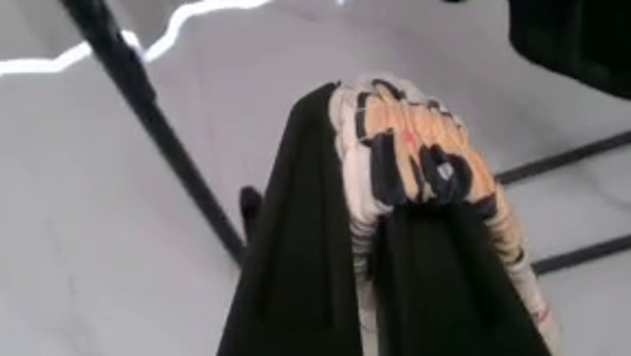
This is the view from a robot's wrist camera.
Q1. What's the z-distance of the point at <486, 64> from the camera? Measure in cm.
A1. roughly 128.0cm

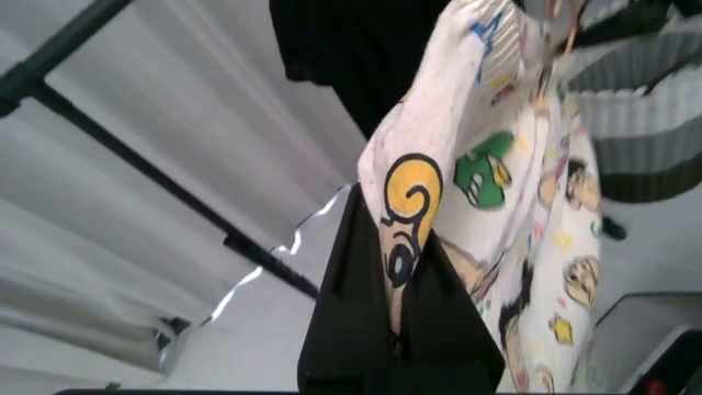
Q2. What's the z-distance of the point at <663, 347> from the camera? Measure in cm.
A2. roughly 65.2cm

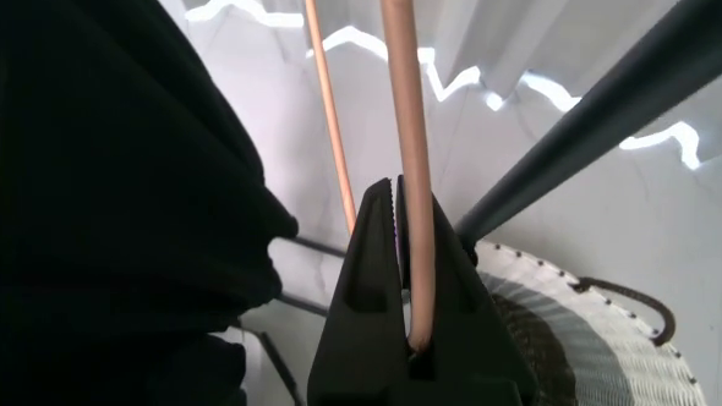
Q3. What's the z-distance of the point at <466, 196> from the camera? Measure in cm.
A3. roughly 113.3cm

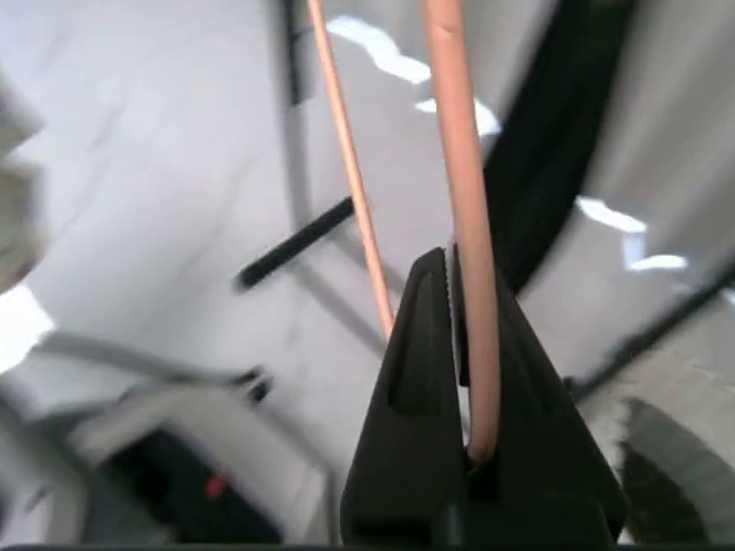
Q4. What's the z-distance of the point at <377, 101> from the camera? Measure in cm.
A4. roughly 158.9cm

